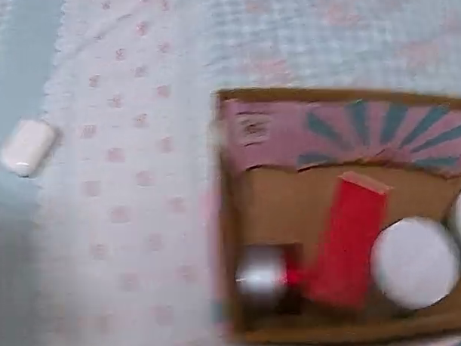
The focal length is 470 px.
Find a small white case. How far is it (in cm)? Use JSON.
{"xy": [32, 137], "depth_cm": 41.2}
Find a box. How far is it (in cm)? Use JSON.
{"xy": [276, 192], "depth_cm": 36.7}
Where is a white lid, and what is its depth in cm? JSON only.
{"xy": [414, 257], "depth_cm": 30.3}
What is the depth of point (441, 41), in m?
0.414
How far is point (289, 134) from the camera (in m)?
0.333
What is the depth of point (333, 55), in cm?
41.6
